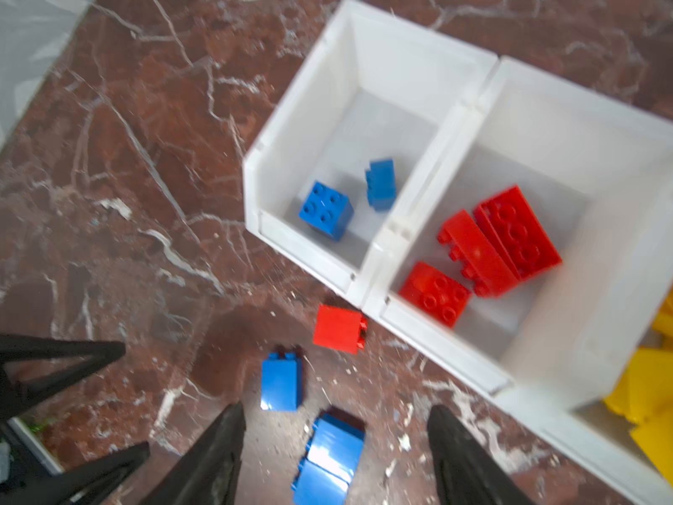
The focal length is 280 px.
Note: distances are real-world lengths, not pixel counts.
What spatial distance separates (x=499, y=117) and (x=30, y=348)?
0.350m

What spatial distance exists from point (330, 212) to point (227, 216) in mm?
125

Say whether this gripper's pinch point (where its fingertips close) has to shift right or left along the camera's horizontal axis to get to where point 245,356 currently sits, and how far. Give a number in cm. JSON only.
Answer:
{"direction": "left", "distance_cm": 8.4}

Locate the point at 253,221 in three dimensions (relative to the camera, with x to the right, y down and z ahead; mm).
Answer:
(-71, -25, 242)

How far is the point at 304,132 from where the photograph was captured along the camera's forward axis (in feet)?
0.782

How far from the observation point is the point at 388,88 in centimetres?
25.9

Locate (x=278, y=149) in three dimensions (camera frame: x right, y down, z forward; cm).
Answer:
(-4.5, -7.4, 22.0)

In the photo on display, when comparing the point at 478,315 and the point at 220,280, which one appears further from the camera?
the point at 220,280

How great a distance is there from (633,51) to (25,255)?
0.654m

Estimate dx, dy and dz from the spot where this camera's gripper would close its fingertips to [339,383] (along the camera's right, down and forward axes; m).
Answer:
(0.005, 0.057, 0.155)

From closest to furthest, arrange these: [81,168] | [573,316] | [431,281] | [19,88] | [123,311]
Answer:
[573,316], [431,281], [123,311], [81,168], [19,88]

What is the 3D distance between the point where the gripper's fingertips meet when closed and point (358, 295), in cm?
12.6

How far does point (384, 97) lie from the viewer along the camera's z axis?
10.79 inches

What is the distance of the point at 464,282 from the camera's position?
9.39 inches

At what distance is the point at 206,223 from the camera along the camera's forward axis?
0.297 meters

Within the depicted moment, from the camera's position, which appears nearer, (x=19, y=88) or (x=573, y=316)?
(x=573, y=316)

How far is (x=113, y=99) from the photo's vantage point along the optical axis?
348 mm

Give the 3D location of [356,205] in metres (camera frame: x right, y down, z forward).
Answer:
(0.018, -0.041, 0.268)

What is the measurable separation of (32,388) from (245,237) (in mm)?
182

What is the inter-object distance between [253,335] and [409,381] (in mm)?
145

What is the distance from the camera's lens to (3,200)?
356 mm

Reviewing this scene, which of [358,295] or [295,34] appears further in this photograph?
[295,34]

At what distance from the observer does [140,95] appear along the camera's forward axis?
34.1 cm

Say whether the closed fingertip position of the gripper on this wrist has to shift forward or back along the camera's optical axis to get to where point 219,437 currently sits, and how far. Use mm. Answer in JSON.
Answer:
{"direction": "back", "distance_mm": 18}

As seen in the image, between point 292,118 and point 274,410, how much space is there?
9.16 inches

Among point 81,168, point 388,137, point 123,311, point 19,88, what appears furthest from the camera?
point 19,88

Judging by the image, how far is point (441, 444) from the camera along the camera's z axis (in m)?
0.083
